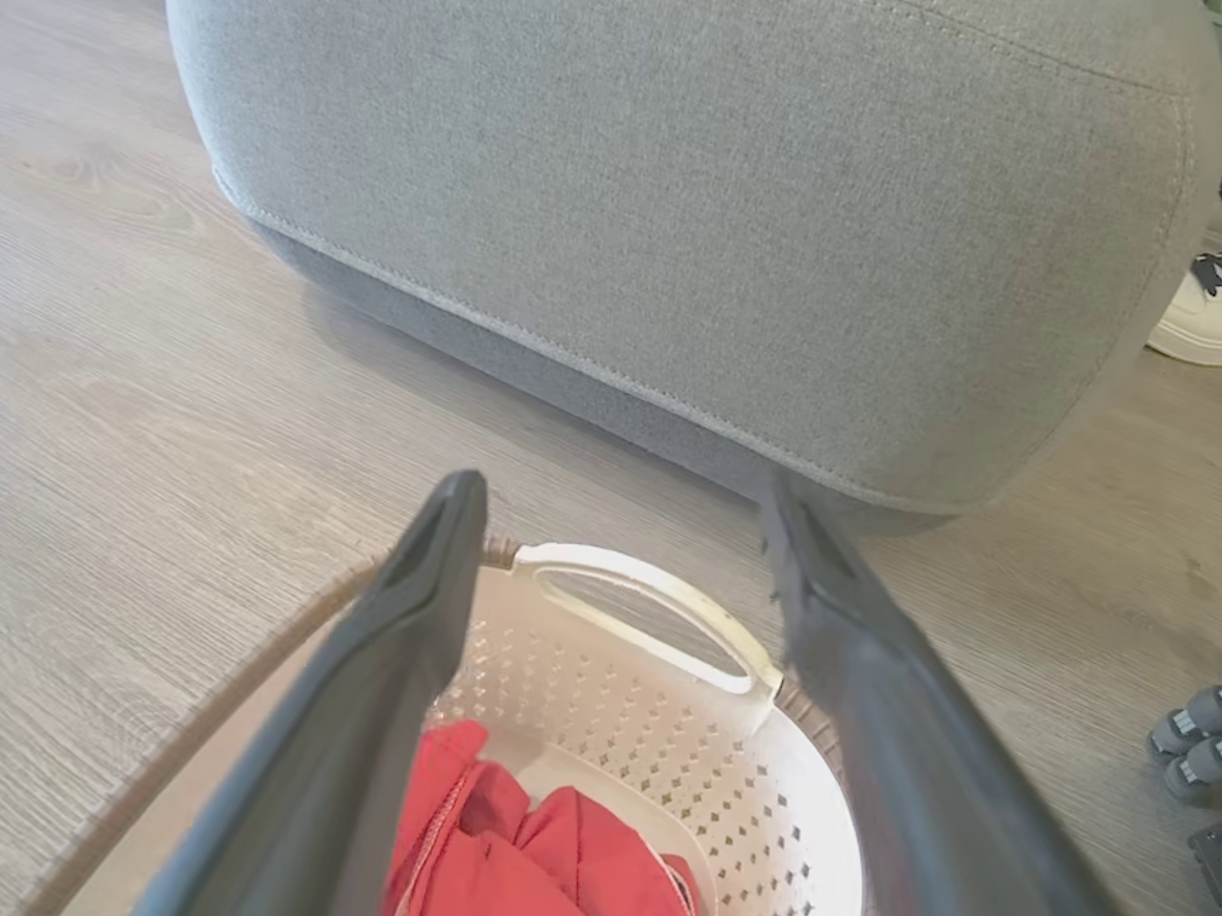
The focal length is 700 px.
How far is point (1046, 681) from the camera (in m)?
0.455
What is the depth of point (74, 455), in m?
0.455
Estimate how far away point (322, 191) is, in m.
0.417
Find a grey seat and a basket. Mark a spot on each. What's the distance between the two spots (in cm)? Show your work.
Grey seat: at (704, 173), depth ≈ 30.6 cm
Basket: at (650, 584), depth ≈ 26.2 cm
Gap in the image plane ≈ 17.1 cm
Depth gap = 30.6 − 26.2 = 4.4 cm
Total distance = √(gap in the image plane² + depth gap²) = √(17.1² + 4.4²) = 17.7 cm
